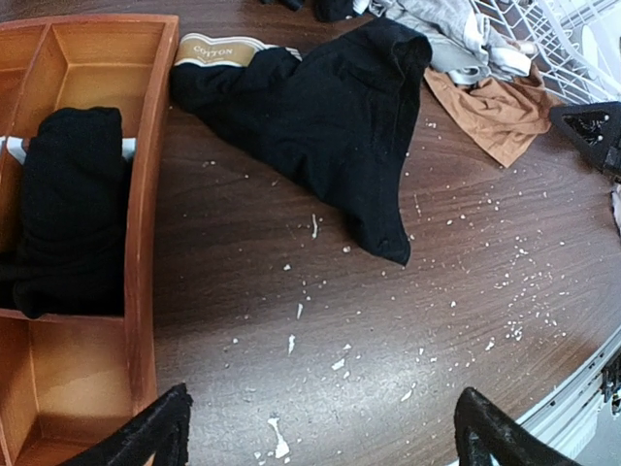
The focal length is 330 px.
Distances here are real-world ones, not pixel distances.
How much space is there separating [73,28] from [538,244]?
46.7 centimetres

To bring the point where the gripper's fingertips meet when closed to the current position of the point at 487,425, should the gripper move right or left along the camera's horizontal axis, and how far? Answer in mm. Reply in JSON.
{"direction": "right", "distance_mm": 43}

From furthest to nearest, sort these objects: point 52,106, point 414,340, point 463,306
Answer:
point 463,306 → point 414,340 → point 52,106

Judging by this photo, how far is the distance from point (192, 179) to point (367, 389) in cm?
18.9

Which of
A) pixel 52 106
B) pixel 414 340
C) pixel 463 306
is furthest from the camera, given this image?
pixel 463 306

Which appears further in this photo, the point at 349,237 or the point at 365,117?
the point at 349,237

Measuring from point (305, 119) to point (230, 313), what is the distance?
127 mm

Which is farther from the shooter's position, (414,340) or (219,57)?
(414,340)

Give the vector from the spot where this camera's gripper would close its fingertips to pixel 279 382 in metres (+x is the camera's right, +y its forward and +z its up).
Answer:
(-0.027, 0.105, -0.039)

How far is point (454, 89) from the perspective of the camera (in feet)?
0.90

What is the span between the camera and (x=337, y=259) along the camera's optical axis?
224 mm

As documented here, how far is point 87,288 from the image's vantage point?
123 mm

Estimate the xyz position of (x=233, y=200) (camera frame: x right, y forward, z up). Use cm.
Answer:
(-5.6, 20.4, 2.7)

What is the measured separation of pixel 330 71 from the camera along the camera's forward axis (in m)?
0.18

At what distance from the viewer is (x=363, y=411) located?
216 mm

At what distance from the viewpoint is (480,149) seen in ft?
0.98

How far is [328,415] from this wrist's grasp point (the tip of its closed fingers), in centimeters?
13.2

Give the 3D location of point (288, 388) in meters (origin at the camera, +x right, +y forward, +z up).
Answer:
(-0.020, 0.199, -0.096)

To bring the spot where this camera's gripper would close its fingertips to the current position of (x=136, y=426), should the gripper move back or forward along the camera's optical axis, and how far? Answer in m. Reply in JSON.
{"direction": "back", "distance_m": 0.028}

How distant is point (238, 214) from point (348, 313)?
10.0cm

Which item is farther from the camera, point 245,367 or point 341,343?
point 341,343

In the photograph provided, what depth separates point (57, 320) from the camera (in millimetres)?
116

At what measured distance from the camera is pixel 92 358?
15.5cm

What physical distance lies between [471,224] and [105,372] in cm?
30.9

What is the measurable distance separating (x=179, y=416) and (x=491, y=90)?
35.0cm

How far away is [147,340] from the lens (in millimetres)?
150

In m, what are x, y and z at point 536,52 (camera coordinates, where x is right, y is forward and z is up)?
(0.244, 0.269, 0.213)
